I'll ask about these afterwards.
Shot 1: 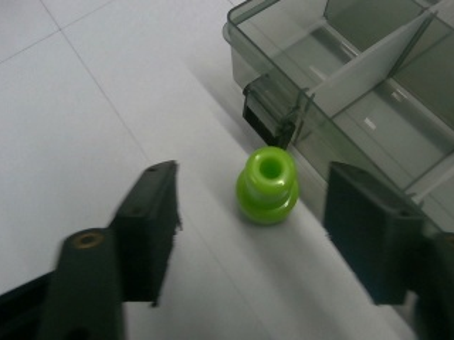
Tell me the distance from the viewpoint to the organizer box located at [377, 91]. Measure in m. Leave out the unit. 0.154
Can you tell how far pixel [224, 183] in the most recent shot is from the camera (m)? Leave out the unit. 0.145
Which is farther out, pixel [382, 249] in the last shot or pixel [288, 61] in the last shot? pixel [288, 61] in the last shot
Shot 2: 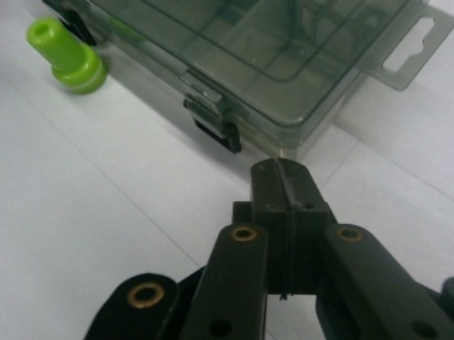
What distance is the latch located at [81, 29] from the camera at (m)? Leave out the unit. 0.181
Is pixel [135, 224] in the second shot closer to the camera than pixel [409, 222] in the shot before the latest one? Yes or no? no
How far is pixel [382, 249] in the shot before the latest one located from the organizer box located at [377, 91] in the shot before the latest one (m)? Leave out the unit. 0.110
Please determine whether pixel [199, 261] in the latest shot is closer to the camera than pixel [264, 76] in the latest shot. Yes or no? no
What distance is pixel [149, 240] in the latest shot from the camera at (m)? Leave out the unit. 0.148
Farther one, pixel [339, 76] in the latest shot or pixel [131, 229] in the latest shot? pixel [131, 229] in the latest shot
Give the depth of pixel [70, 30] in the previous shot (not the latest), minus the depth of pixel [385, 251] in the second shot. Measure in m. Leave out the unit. 0.121
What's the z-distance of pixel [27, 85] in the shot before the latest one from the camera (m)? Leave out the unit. 0.172
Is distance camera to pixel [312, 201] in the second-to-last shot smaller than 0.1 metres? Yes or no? no
